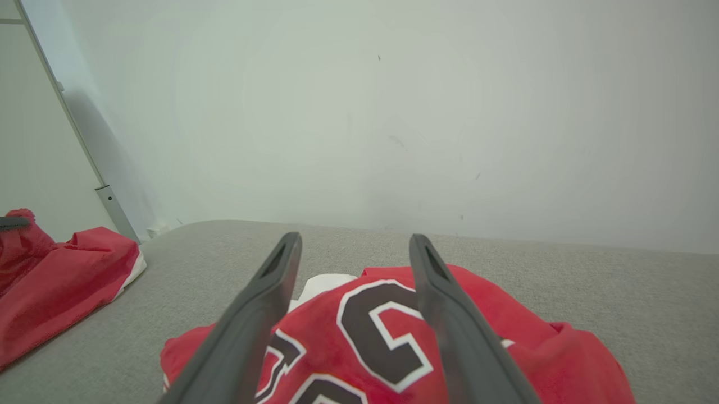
> How much distance separates the camera from the point at <140, 191>? Roughly is fine.
~1061 millimetres
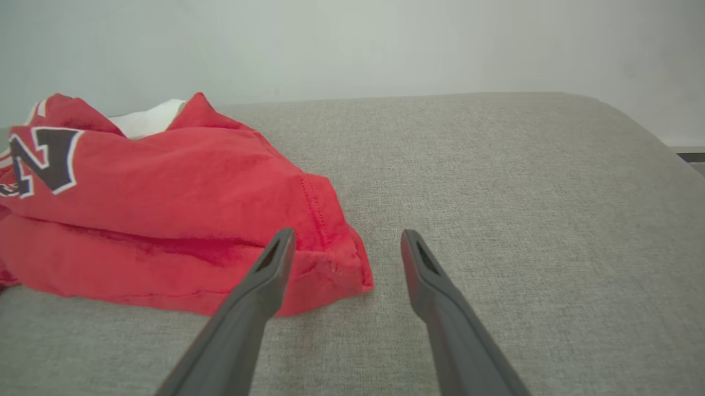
> How much distance separates the camera from the red hem at <336, 267>? Roughly is fine.
~125 millimetres
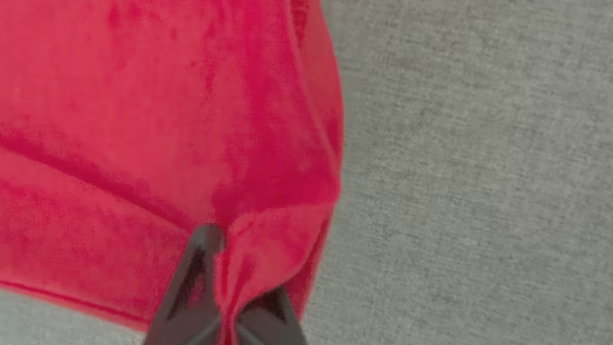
> How much distance separates the camera from the point at <200, 60>? Roughly is fine.
~136 millimetres
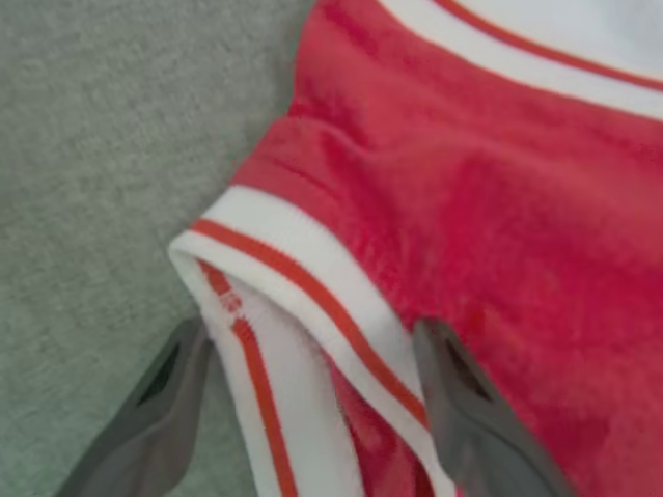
> How much distance separates the camera from the garment at <624, 260>? Roughly is fine.
~118 millimetres
